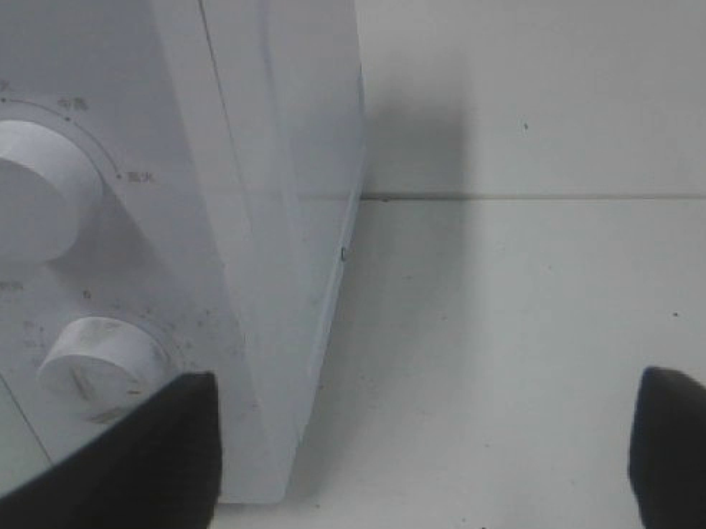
Q: With 18 cm more along my pointing direction, would I still be short of the round button at pixel (33,188)?
A: no
Q: Vertically, in the tool's frame, how far is it from the tool tip's line to the round button at pixel (33,188)?
A: 1.6 cm up
Q: sideways offset the round button at pixel (33,188) vs gripper
A: 10.1 cm to the left
